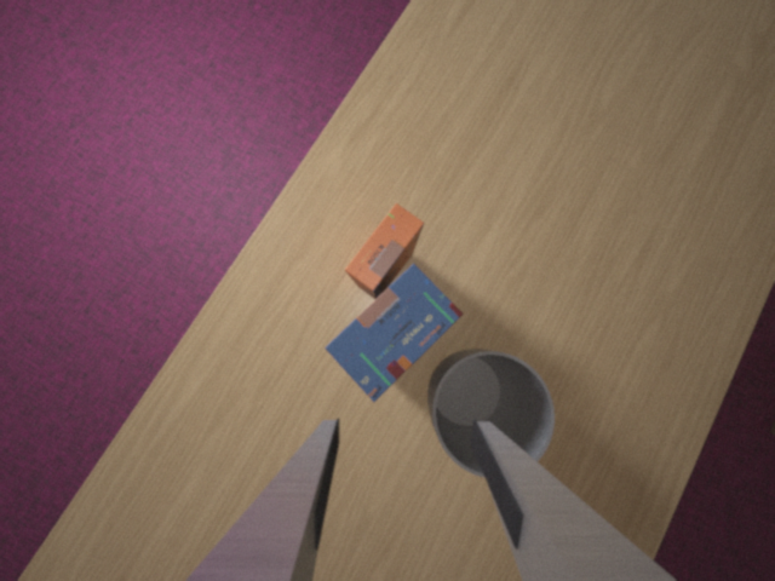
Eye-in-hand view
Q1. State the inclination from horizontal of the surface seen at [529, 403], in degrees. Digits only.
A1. 86

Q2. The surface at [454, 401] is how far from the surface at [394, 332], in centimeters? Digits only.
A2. 17.0

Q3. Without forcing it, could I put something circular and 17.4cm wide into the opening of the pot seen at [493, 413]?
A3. nope

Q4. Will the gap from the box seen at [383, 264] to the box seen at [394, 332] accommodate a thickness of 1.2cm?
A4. nope

